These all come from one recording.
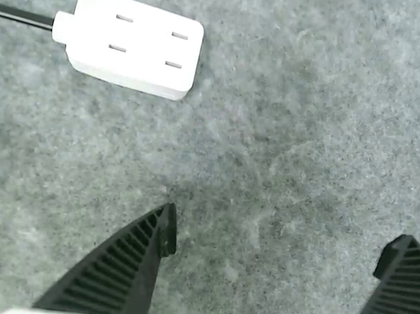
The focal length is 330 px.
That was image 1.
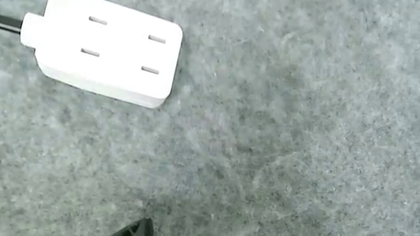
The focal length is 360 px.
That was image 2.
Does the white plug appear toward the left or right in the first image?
left
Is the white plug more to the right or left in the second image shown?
left
